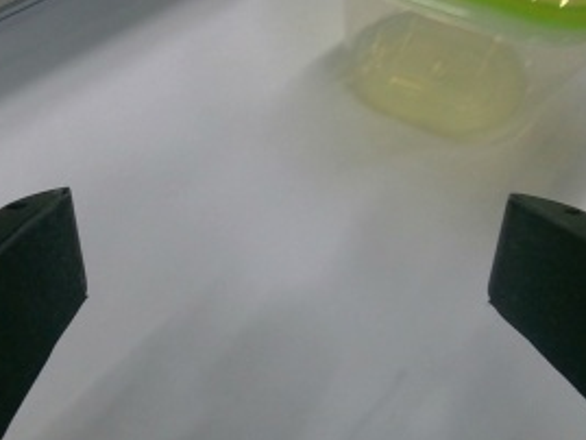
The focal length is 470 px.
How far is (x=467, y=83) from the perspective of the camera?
19.5 cm

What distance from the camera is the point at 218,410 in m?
0.12

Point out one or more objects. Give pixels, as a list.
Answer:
- container (493, 38)

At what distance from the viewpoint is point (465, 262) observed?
153 mm

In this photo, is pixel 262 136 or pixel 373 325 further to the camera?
pixel 262 136

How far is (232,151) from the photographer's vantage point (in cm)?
16.6

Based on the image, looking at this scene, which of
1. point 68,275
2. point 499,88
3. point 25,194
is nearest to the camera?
point 68,275

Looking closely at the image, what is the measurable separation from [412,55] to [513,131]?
51 millimetres

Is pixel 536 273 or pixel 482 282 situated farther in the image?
pixel 482 282

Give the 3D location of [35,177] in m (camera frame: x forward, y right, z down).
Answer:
(0.151, -0.086, -0.014)

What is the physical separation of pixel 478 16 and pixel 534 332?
79 millimetres

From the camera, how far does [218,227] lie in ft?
0.49

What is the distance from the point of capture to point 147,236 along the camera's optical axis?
0.14m

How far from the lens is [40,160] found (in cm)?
15.5

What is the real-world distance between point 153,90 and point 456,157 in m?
0.12

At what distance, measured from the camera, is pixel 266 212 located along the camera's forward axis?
0.15 m

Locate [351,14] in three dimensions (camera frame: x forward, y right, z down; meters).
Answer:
(0.212, 0.025, -0.091)
